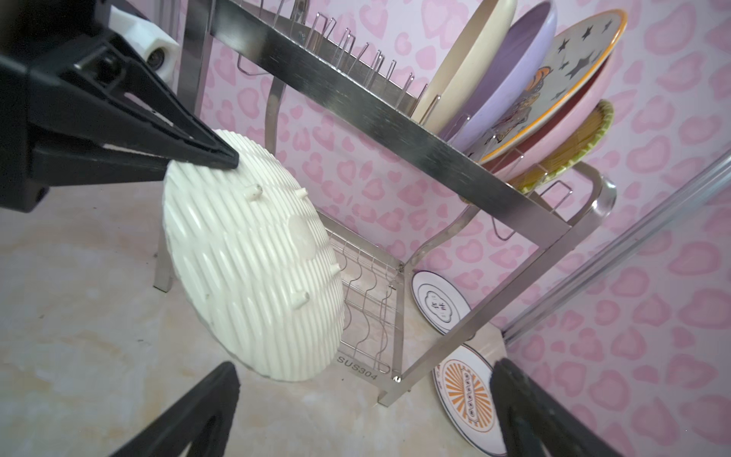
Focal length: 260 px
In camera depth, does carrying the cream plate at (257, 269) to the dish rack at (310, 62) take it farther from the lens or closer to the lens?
farther
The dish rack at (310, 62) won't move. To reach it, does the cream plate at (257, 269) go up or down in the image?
up
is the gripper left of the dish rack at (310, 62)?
no
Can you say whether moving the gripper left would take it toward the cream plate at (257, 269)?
yes
